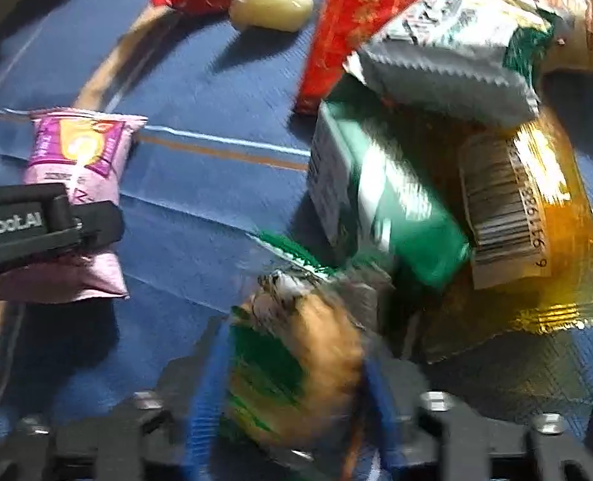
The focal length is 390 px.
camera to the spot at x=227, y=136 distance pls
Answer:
0.189 metres
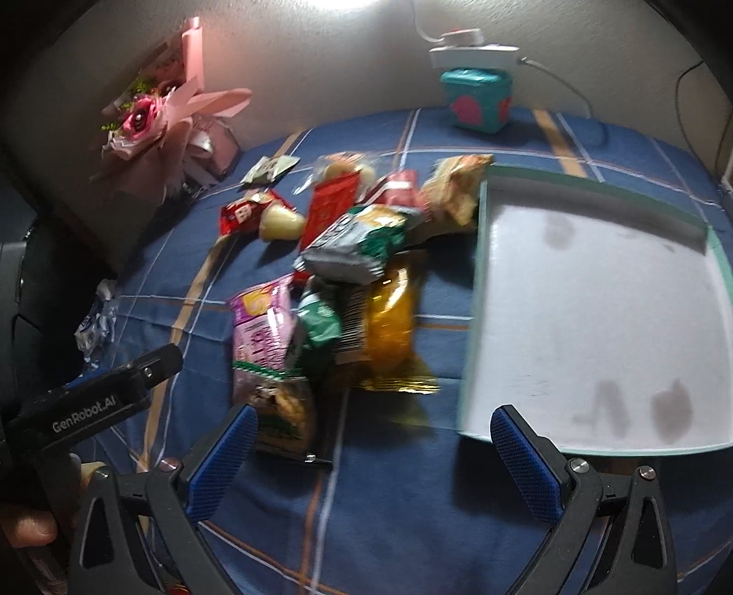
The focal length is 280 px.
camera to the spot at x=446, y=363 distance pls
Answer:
0.185 metres
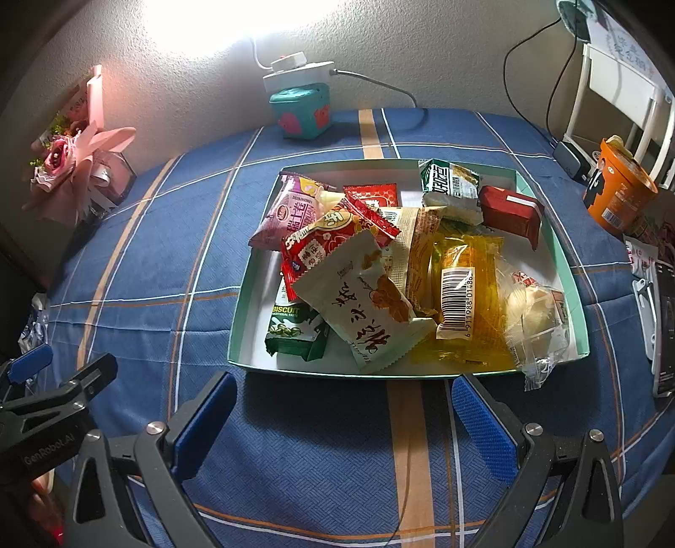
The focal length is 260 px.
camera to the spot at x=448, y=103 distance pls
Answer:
0.385 metres
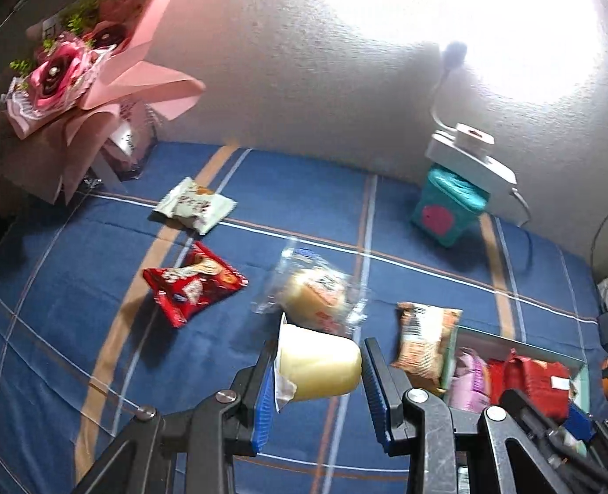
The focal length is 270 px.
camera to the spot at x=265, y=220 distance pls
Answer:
0.325 metres
